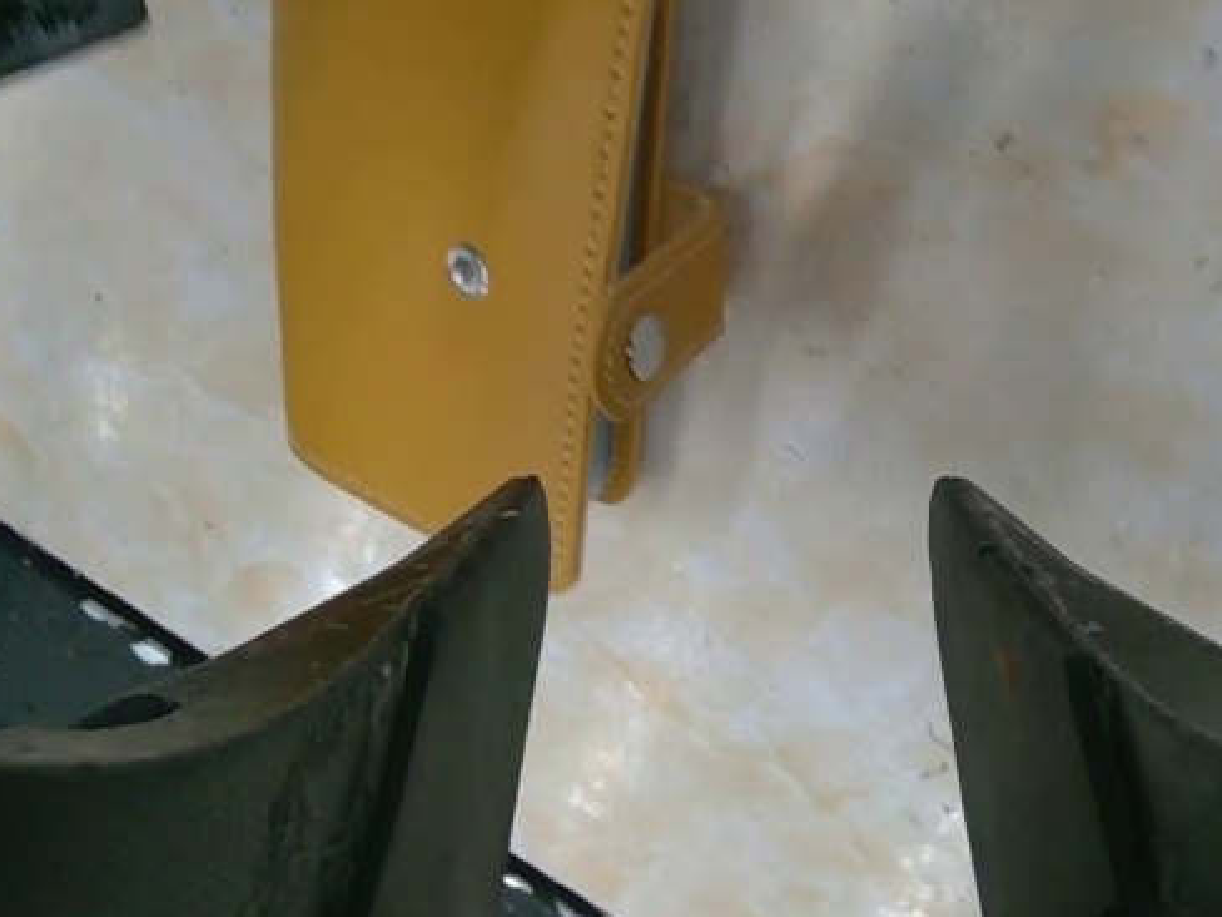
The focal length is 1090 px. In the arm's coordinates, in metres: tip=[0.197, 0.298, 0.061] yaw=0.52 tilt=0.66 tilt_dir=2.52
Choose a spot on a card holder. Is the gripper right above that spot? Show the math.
Card holder: at (499, 254)
Spot straight below the gripper: (827, 394)
Offset right in the image ≈ -0.046 m
Offset up in the image ≈ 0.028 m
Image right, in the arm's axes = (cos(yaw), sin(yaw)) = (cos(0.52), sin(0.52)) = (0.868, 0.497)
Image up, in the arm's axes = (-sin(yaw), cos(yaw)) = (-0.497, 0.868)
Move = offset right × image right + offset up × image up = -0.046 × (0.868, 0.497) + 0.028 × (-0.497, 0.868) = (-0.054, 0.001) m
Goal = tip + move = (0.197, 0.298) + (-0.054, 0.001) = (0.143, 0.299) m
Length of the move = √((-0.054)² + 0.001²) = 0.054 m
Lined up (within 0.02 m)? 0.054 ≥ 0.02, so no
